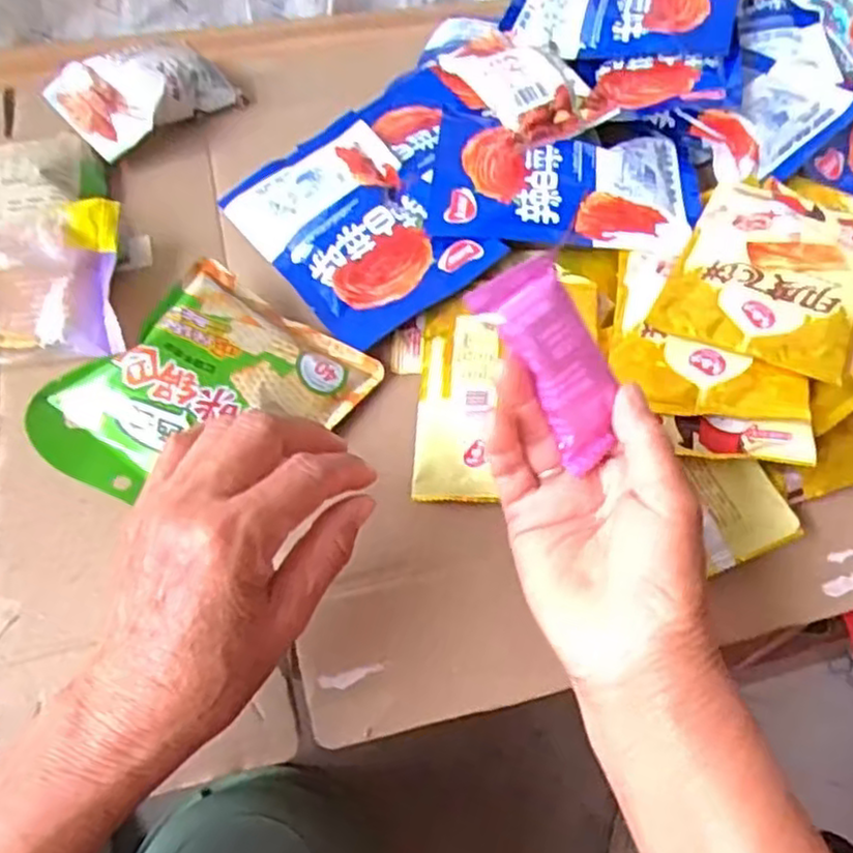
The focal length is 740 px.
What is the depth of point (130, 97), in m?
0.52
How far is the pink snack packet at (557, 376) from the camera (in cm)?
31.7
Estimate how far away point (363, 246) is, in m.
0.47
